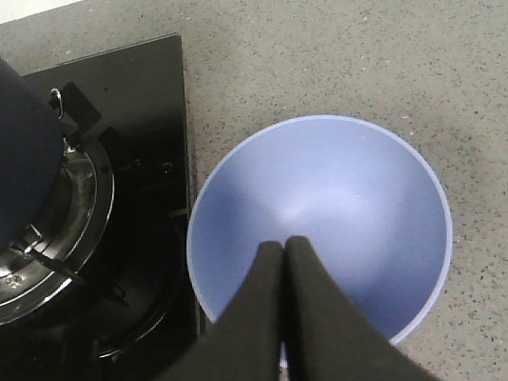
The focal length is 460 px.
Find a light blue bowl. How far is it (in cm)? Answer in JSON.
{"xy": [338, 181], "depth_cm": 33.5}
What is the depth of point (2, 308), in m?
0.343
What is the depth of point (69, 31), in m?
0.519
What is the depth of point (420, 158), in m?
0.274
